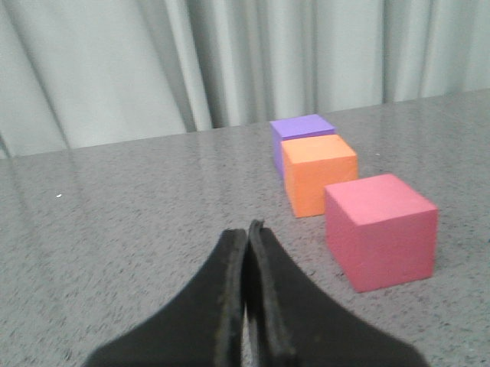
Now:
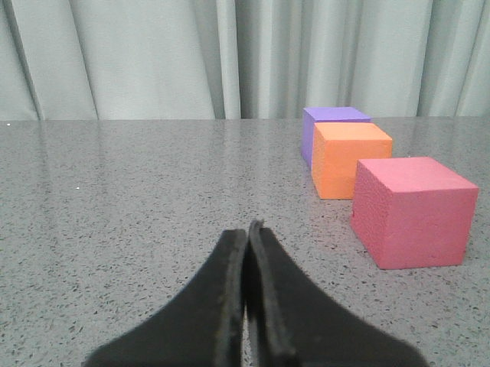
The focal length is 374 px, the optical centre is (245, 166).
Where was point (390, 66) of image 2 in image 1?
[351, 58]
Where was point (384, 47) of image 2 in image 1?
[343, 40]
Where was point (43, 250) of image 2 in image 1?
[31, 318]
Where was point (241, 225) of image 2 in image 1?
hidden
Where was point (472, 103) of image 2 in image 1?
[434, 83]
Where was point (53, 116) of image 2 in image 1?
[22, 152]
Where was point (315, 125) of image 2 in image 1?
[282, 143]
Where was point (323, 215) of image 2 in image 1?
[300, 237]
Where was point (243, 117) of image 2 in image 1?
[214, 125]
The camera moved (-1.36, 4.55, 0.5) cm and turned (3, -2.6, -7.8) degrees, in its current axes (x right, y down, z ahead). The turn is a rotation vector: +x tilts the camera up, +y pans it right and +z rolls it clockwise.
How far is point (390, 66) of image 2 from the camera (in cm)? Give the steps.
Match in image 1: (351, 58)
Lens distortion: small
Without the rotation = (351, 58) rotated by (-3, 2.6, 7.8) degrees = (381, 94)
Shift in y = 94 - 66 = 28 px
Pixels from centre = 94 - 166 = -72 px
Depth = (focal length * move down - pixels from centre * move ahead) / shift = (374 * 4.55 - (-72) * 0.5) / 28 = (1701.7 - (-36)) / 28 = 1737.7 / 28 = 62.1 cm
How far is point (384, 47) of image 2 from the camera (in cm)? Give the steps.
Match in image 1: (343, 40)
Lens distortion: small
Without the rotation = (343, 40) rotated by (-3, 2.6, 7.8) degrees = (375, 75)
Shift in y = 75 - 47 = 28 px
Pixels from centre = 75 - 166 = -91 px
Depth = (focal length * move down - pixels from centre * move ahead) / shift = (374 * 4.55 - (-91) * 0.5) / 28 = (1701.7 - (-45.5)) / 28 = 1747.2 / 28 = 62.4 cm
